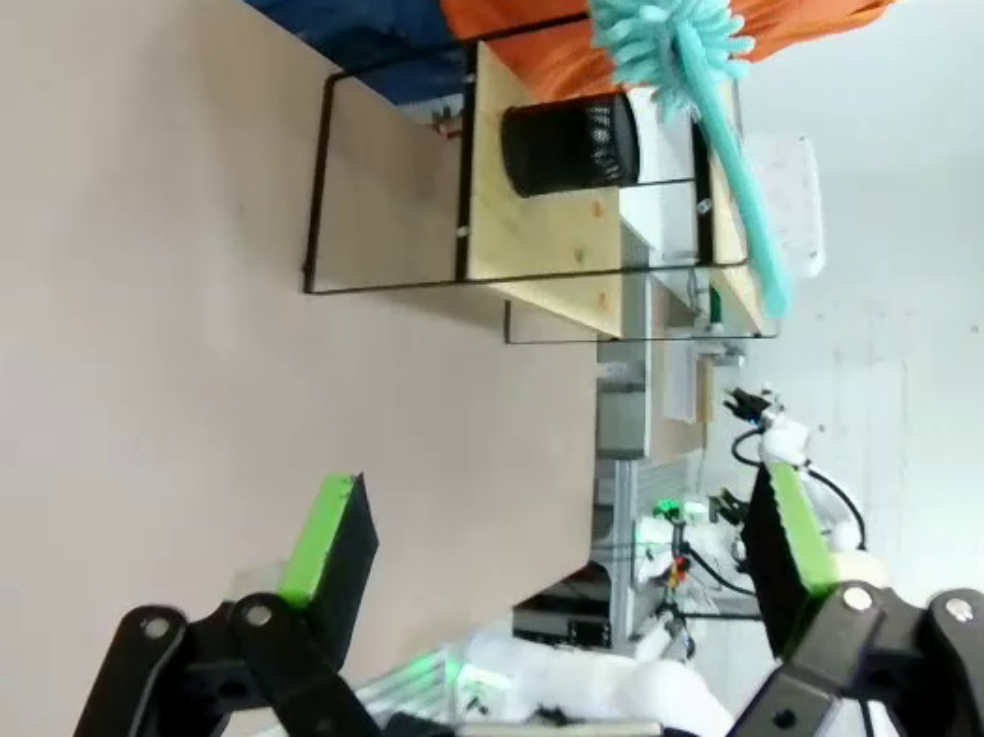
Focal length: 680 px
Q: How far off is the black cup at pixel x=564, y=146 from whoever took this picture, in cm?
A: 54.3 cm.
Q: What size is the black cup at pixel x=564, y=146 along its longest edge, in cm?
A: 11.2 cm.
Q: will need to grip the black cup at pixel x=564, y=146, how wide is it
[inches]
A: 2.9 in.
